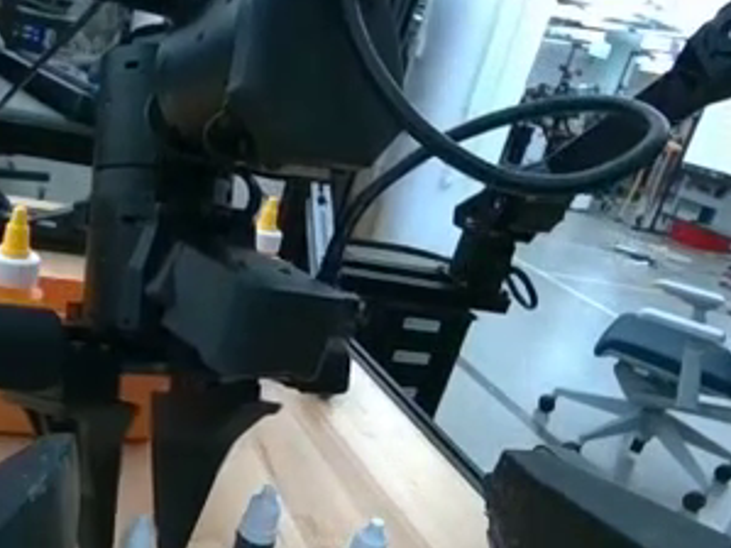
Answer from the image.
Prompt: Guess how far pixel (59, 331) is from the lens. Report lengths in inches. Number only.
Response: 10.3

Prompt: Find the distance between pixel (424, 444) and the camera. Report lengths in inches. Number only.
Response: 22.2

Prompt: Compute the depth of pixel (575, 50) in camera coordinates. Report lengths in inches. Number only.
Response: 154.6

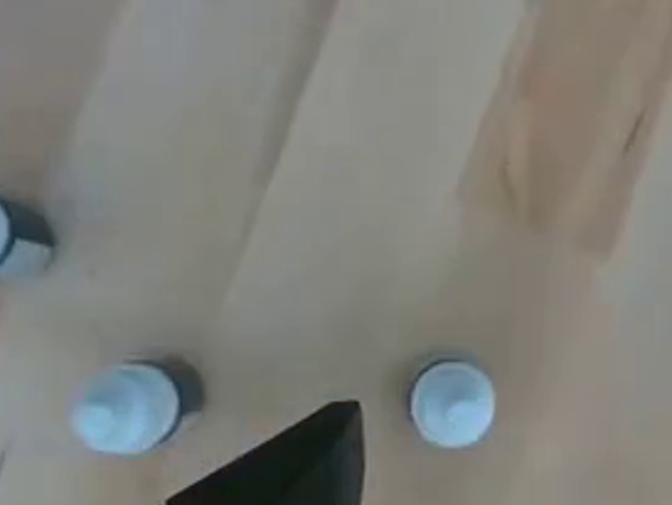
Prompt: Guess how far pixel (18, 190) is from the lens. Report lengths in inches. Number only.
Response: 8.2

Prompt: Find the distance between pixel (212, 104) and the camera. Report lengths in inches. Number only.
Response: 8.2

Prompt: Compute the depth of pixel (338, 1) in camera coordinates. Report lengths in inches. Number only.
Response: 8.2

